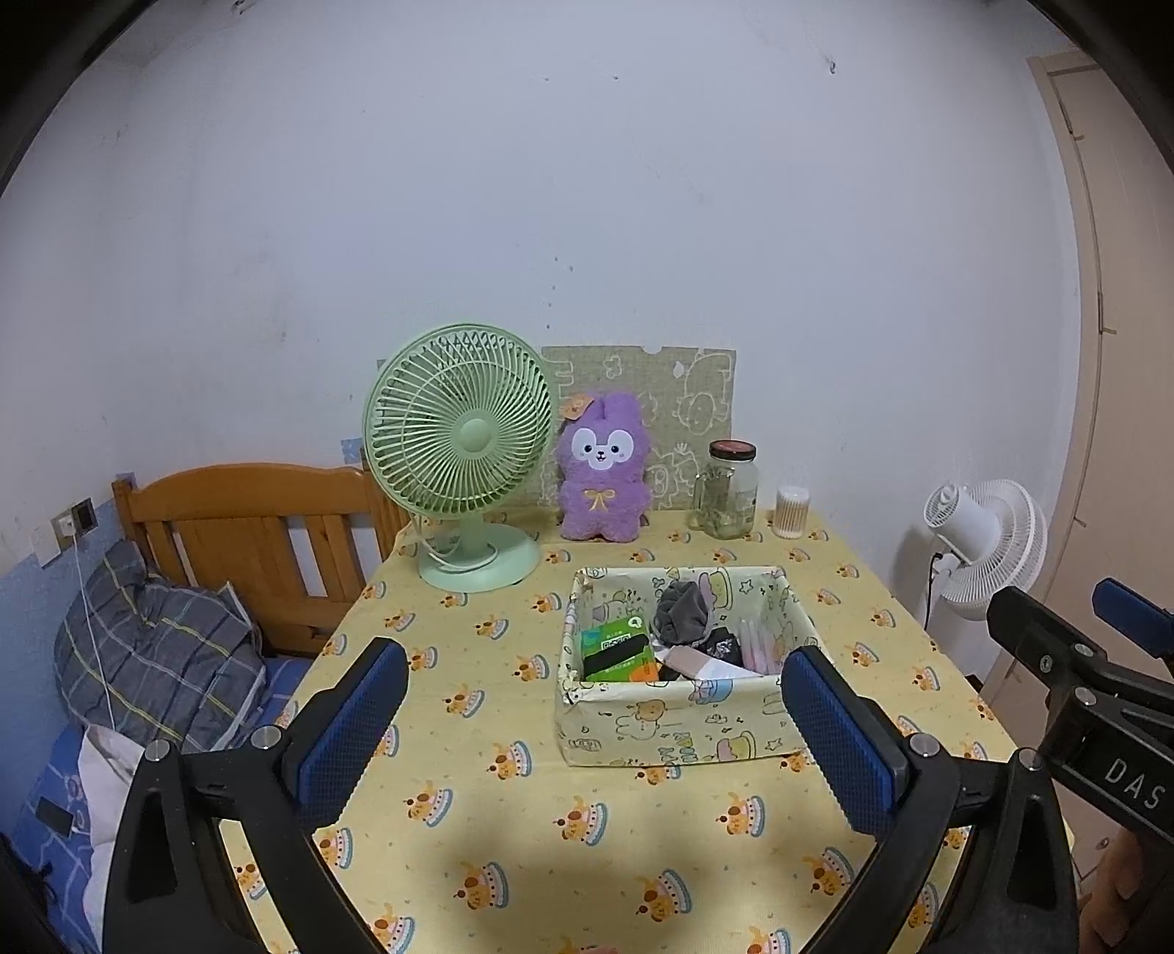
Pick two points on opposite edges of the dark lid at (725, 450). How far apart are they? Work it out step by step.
True size ≈ 7.0 cm
Edges: (709, 450), (756, 450)
Apparent size = 756 - 709 = 47 px
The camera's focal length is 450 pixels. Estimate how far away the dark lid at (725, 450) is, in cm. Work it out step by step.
Depth = focal length · true size / apparent size = 450 · 7.0 / 47 = 67.0 cm
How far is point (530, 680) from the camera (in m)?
0.412
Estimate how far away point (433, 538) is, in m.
0.610
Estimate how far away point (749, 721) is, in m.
0.287
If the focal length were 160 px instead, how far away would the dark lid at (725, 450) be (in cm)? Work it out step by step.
Depth = focal length · true size / apparent size = 160 · 7.0 / 47 = 23.8 cm
